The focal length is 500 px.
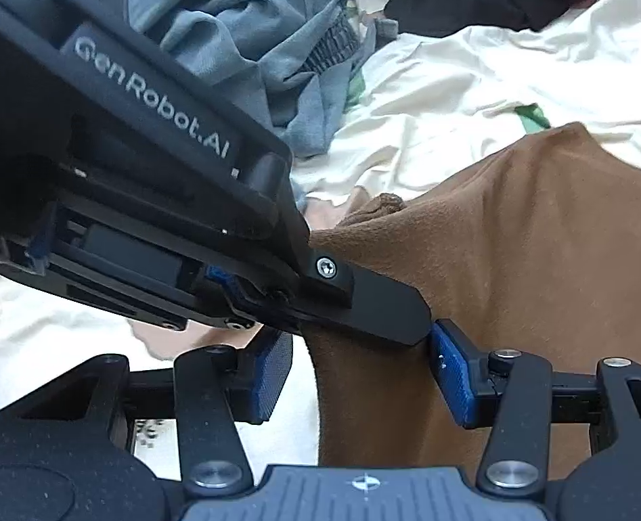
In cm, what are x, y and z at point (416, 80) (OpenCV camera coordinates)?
(8.4, -16.0, 42.3)

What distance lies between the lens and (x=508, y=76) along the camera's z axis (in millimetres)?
408

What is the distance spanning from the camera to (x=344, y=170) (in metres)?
0.398

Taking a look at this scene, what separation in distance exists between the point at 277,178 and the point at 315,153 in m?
0.320

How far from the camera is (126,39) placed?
0.081 metres

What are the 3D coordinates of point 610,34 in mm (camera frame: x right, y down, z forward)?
(296, -229, 415)

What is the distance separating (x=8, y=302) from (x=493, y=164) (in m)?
0.423

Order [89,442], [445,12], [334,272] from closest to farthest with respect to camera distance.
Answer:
[89,442] → [334,272] → [445,12]

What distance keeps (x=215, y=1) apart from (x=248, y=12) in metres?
0.047

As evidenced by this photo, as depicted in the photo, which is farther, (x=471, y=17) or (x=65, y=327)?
(x=471, y=17)

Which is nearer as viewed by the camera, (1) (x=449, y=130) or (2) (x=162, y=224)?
(2) (x=162, y=224)

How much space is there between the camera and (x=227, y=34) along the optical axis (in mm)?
397

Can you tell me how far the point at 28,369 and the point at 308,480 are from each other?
37.5 cm

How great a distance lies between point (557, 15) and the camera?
1.423 ft

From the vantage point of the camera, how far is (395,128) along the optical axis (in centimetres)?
39.8

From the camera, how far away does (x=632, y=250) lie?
0.929 feet

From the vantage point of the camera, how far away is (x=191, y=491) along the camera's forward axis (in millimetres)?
58

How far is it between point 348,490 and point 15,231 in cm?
9.1

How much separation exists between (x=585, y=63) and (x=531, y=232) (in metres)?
0.232

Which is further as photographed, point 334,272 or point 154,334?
point 154,334

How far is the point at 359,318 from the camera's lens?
129mm

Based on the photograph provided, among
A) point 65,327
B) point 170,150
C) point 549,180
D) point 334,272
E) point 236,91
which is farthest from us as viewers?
point 236,91

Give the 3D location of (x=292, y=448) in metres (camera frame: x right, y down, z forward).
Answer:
(-0.017, 0.106, 0.270)
